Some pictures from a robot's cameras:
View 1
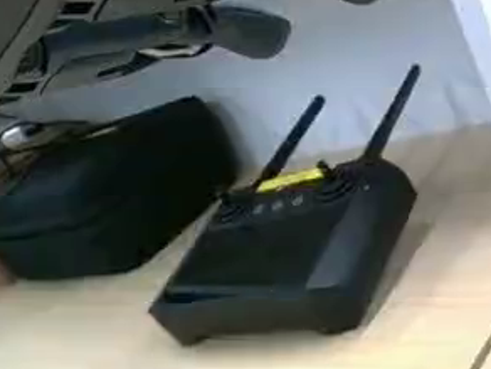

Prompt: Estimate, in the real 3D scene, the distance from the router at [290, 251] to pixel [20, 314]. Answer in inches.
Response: 17 inches.

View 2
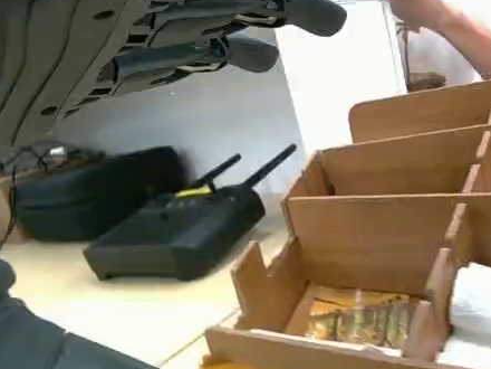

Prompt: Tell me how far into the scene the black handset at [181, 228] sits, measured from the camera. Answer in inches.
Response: 20 inches.

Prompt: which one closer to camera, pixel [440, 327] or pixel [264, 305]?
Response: Pixel [440, 327].

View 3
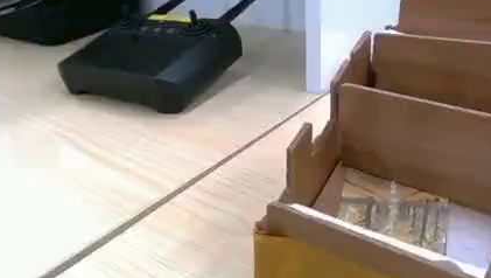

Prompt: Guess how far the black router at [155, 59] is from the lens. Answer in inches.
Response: 20 inches.

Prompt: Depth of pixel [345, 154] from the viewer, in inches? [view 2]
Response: 11 inches.

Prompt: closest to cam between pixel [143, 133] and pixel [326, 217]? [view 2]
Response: Pixel [326, 217].

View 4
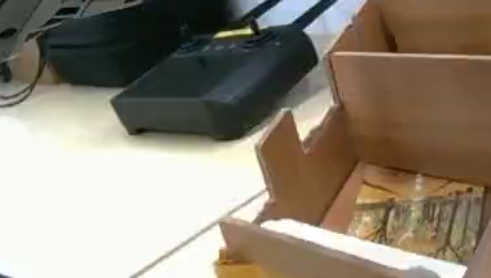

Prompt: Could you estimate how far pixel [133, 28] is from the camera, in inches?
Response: 30 inches.

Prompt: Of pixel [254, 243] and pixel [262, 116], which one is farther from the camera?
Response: Pixel [262, 116].

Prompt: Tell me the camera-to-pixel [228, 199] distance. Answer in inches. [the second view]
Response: 21 inches.

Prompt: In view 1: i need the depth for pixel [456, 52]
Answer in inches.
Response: 24 inches.

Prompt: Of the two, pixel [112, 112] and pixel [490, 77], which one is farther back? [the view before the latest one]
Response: Pixel [112, 112].

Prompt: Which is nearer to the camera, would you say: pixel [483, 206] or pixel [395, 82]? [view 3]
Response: Pixel [483, 206].

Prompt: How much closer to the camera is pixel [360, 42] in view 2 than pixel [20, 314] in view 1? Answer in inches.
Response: 11 inches.

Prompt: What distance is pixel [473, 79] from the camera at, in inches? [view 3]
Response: 11 inches.

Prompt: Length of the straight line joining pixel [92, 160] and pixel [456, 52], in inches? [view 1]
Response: 14 inches.

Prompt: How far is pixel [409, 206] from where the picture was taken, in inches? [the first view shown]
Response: 19 inches.

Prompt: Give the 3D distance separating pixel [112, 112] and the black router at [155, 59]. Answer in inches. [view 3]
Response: 3 inches.

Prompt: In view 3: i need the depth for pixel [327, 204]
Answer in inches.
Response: 11 inches.

